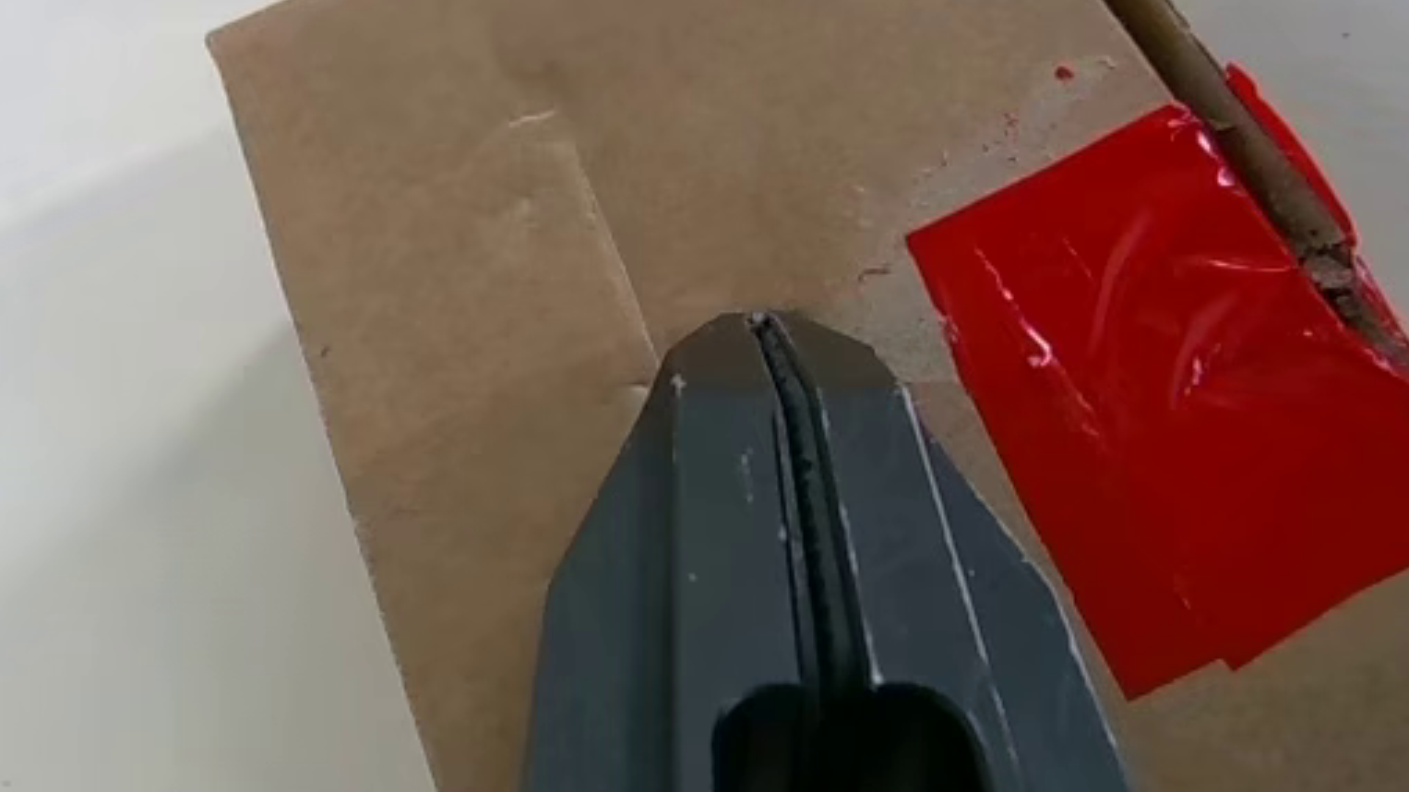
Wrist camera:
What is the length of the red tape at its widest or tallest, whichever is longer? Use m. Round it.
Approx. 0.04 m.

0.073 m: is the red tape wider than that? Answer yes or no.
No.

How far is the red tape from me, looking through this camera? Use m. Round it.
Approx. 0.09 m.

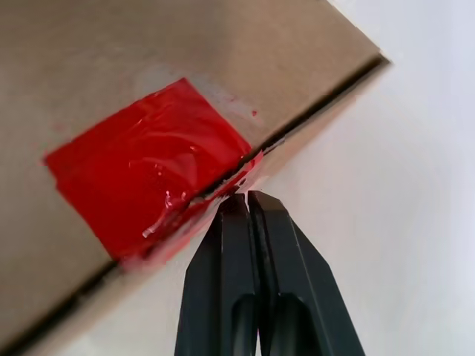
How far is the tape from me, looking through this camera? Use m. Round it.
Approx. 0.07 m.

